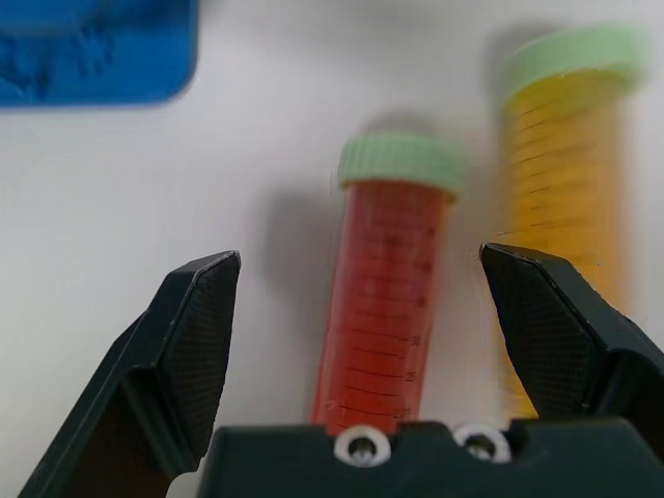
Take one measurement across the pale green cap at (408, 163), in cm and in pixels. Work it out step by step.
True span ≈ 3.3 cm
Edge pixels: (341, 158), (462, 168)
Apparent span = √((462 - 341)² + (168 - 158)²) = 121 px
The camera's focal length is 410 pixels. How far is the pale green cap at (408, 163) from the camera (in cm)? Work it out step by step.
Distance = focal length · true span / apparent span = 410 · 3.3 / 121 = 11.2 cm
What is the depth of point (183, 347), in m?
0.068
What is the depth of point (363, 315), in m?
0.105
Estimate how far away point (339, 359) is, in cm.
10.7
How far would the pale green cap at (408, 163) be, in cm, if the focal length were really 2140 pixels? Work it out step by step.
Distance = focal length · true span / apparent span = 2140 · 3.3 / 121 = 58.4 cm
